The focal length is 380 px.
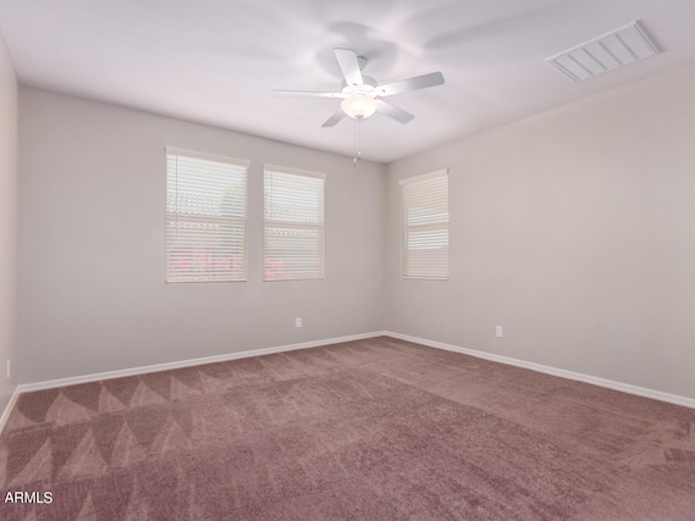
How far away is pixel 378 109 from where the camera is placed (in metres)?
2.97

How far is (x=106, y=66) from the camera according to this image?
119 inches

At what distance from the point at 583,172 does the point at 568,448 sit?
2.56 metres

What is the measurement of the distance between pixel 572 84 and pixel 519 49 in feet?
2.92

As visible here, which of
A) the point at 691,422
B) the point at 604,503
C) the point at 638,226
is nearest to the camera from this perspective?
the point at 604,503

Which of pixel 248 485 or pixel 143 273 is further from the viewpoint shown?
pixel 143 273

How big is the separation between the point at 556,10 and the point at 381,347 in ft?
12.9

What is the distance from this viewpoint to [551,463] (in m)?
2.06

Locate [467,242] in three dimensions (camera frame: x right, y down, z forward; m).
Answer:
(1.49, -0.23, 4.64)

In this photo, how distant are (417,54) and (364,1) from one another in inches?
26.7

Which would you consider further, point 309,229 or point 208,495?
point 309,229

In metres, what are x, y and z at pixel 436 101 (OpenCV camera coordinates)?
(0.86, -1.53, 3.60)

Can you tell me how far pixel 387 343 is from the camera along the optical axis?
5.24 m

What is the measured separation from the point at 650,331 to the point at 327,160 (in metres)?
4.10

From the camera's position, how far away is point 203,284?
426cm

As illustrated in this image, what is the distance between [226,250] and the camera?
4440 mm

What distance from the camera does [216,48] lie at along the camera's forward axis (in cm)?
275

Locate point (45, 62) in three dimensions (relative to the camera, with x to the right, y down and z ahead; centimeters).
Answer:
(-235, -154, 300)

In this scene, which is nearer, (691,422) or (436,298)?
(691,422)

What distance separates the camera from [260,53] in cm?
279

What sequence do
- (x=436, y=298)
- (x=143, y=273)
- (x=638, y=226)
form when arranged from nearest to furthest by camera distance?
(x=638, y=226) → (x=143, y=273) → (x=436, y=298)

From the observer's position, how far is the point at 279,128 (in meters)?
4.38

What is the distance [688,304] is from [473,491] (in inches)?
96.9
